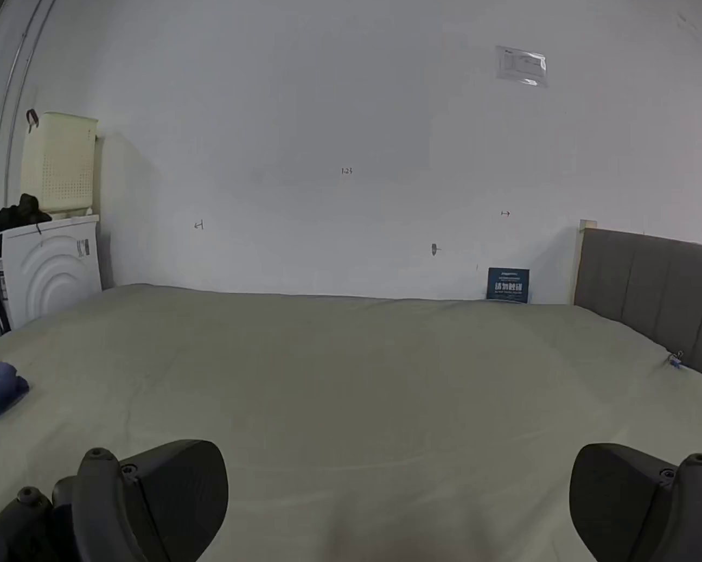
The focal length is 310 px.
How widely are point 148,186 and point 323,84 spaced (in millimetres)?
918

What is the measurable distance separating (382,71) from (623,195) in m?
1.152

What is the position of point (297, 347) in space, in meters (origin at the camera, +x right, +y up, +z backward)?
(-0.124, -0.150, -0.688)

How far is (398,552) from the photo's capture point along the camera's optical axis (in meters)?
0.217

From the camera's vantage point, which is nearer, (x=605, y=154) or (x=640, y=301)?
(x=640, y=301)

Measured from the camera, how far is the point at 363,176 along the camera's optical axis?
110.9cm

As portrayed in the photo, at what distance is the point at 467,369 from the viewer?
566mm

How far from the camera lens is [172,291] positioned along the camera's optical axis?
1207mm

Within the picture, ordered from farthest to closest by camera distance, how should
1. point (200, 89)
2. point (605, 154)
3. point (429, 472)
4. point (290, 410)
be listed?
point (200, 89) → point (605, 154) → point (290, 410) → point (429, 472)

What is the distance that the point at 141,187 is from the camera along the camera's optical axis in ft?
4.095

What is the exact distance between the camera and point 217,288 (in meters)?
1.278

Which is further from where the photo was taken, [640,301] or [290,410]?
[640,301]

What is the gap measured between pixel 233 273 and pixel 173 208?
0.424 metres

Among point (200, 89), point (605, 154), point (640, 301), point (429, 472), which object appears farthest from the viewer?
point (200, 89)

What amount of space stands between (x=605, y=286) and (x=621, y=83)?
1014 millimetres

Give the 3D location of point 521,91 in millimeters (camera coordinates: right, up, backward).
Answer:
(641, 771, -945)

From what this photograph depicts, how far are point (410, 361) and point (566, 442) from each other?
348 mm

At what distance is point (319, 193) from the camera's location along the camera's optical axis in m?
1.143

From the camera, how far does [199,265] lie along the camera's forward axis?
1271 millimetres

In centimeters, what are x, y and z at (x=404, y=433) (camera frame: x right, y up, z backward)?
(7.1, -21.6, -39.7)

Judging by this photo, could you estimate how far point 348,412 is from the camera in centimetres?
45.2

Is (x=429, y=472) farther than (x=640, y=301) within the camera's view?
No

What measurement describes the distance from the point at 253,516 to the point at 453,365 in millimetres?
464
